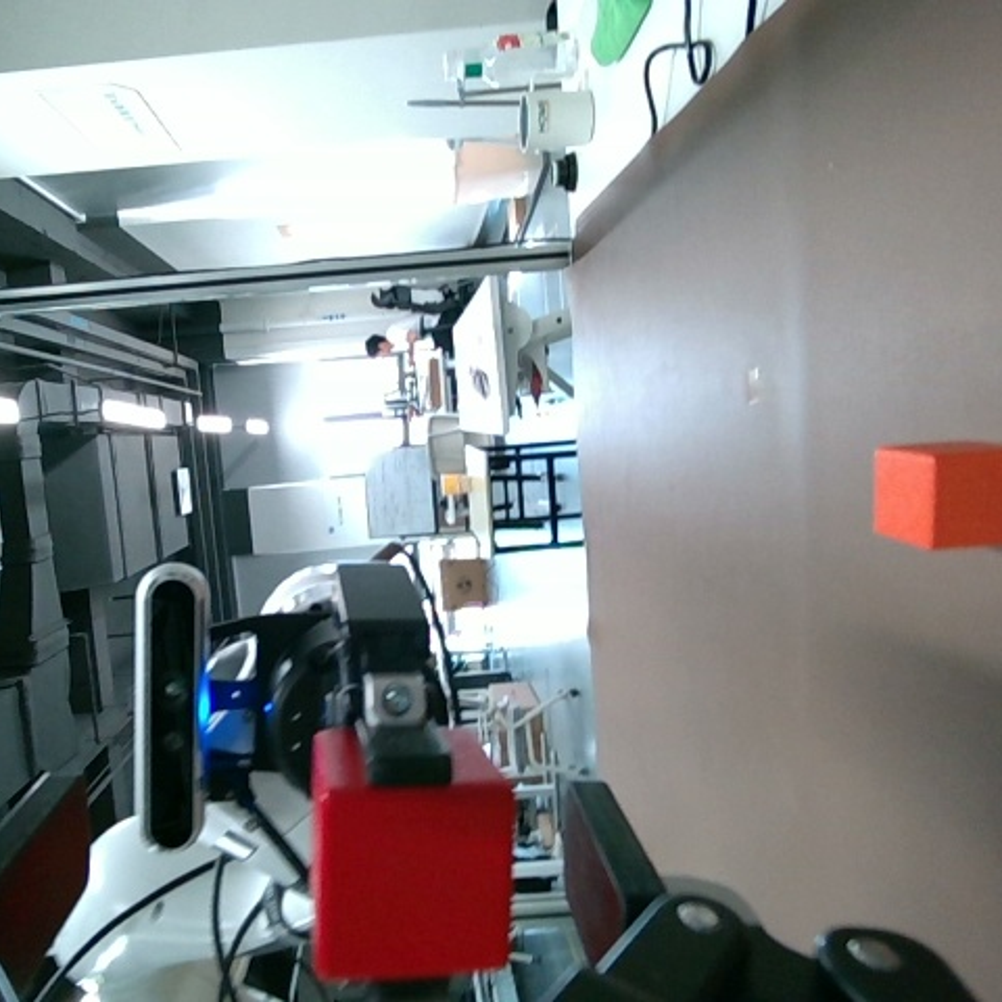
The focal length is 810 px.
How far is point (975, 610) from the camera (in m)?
0.443
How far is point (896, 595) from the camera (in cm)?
51.6
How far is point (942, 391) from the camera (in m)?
0.457
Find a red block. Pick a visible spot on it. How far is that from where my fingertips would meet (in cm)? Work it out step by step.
Where the fingertips would meet: pixel (334, 798), depth ≈ 16.4 cm
Red block: pixel (412, 861), depth ≈ 20.0 cm
Ahead = object depth - fingertip depth = 20.0 - 16.4 = 3.6 cm
Right of the fingertips ≈ 1.7 cm
Down from the fingertips ≈ 2.9 cm
Total distance = √(ahead² + right² + down²) = √(3.6² + 1.7² + 2.9²) = 4.9 cm
